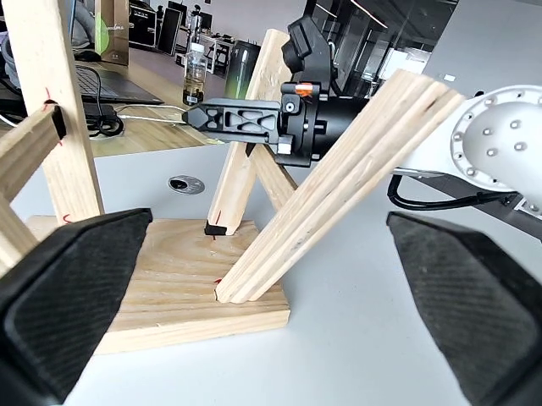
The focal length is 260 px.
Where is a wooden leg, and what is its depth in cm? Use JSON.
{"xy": [409, 107], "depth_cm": 12.7}
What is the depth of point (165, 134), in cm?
63.0
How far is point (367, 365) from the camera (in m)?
0.26
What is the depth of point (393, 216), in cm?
9.2
